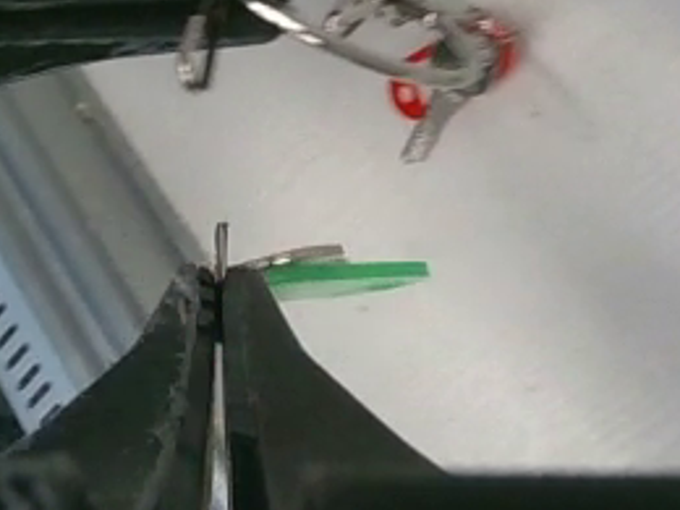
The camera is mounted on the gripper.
closer one (pixel (409, 150), pixel (61, 302)): pixel (409, 150)
pixel (309, 173) camera distance (cm): 37.5
depth at pixel (367, 82) (cm): 36.3
more distant: pixel (160, 351) or pixel (142, 477): pixel (160, 351)
pixel (160, 351) → pixel (79, 315) length (cm): 34.0
depth to pixel (79, 315) (cm): 43.2
pixel (367, 82) ↔ pixel (61, 302) distance (cm): 17.1
